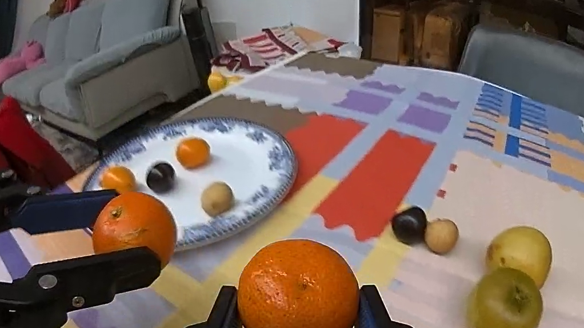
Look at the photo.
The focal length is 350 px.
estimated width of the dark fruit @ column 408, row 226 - 27 millimeters
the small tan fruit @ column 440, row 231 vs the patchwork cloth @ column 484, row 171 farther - the patchwork cloth
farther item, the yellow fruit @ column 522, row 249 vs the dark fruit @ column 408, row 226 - the dark fruit
